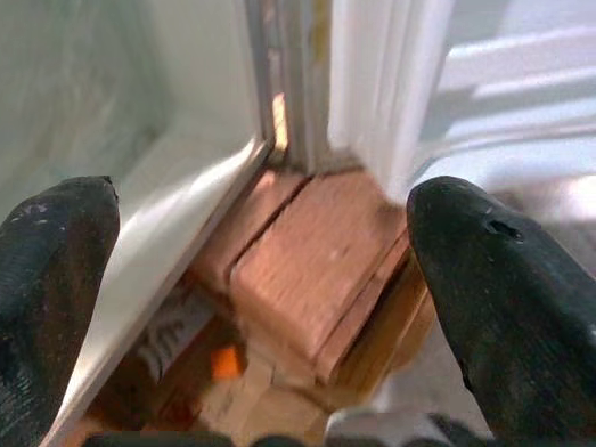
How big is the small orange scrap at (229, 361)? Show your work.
Physical span ≈ 3.8 cm
Opposite edges: (210, 365), (242, 360)
Span in pixels = √((242 - 210)² + (365 - 360)²) = 32 px
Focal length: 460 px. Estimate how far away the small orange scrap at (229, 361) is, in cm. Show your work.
Depth = focal length × physical span / span in pixels = 460 × 3.8 / 32 = 54.6 cm
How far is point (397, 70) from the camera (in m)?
0.24
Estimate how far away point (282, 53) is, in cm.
32.5
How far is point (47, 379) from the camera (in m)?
0.07
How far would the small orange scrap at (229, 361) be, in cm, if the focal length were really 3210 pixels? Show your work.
Depth = focal length × physical span / span in pixels = 3210 × 3.8 / 32 = 381.2 cm
